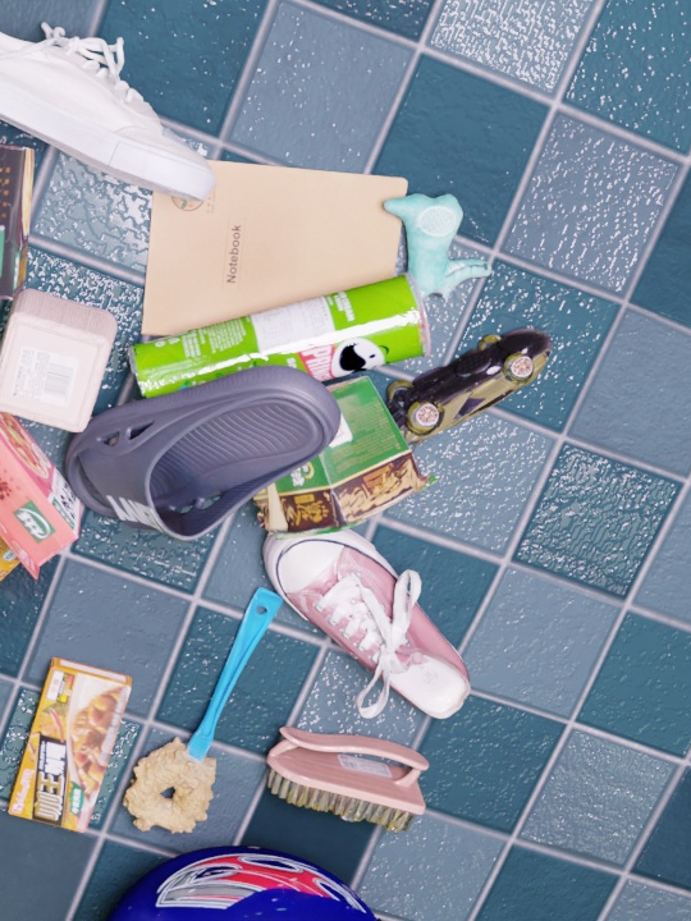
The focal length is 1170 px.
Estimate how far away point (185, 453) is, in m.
0.868
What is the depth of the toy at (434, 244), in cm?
96.9
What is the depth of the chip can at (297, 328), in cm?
95.3
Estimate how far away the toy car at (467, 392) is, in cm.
97.8
